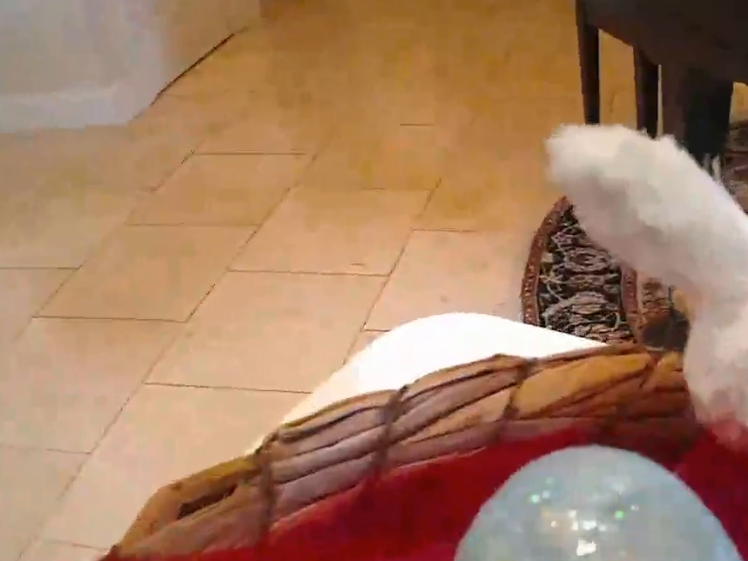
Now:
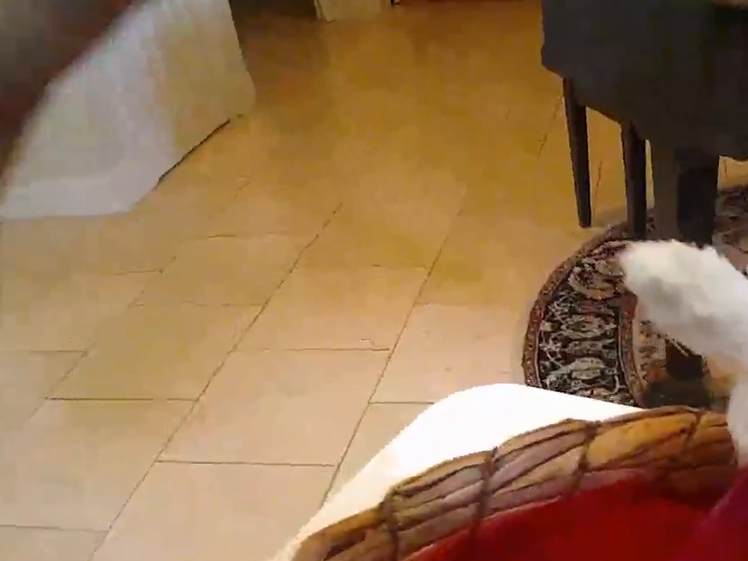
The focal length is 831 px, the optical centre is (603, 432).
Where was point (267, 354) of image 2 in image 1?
[260, 277]
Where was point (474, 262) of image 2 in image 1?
[477, 190]
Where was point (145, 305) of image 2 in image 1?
[138, 223]
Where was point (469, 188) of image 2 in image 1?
[476, 112]
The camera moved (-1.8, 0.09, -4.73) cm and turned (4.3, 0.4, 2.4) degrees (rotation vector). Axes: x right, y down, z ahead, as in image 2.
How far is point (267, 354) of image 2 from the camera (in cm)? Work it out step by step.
In image 1: (260, 277)
Lens distortion: too large to triangulate
Depth ≈ 194.0 cm
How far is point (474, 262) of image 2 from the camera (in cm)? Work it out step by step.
In image 1: (477, 190)
Lens distortion: small
Corrected for the turn = (477, 190) rotated by (-4.3, -0.4, -2.4) degrees = (465, 262)
Shift in x = 465 - 474 = -9 px, too small to triangulate
Depth ≈ 224.8 cm
